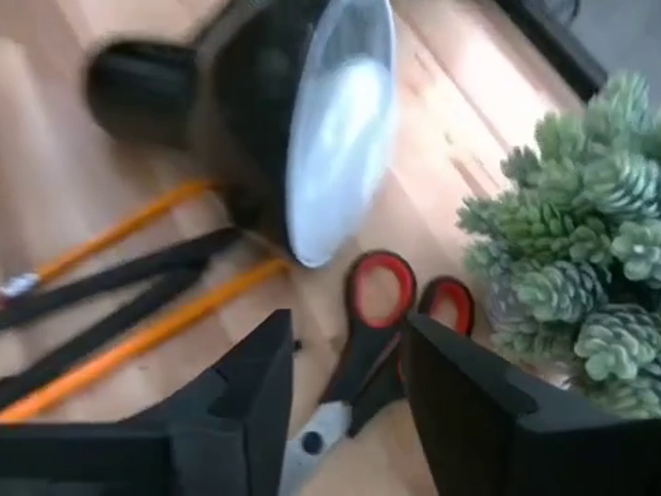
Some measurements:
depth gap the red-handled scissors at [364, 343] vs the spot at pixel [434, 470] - 13.4 cm.
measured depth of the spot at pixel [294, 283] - 23.4 cm.
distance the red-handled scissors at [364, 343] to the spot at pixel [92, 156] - 17.7 cm.
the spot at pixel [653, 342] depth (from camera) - 13.6 cm.
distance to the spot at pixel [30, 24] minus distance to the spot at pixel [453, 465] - 19.1 cm.
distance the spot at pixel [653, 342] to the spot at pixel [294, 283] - 15.2 cm.
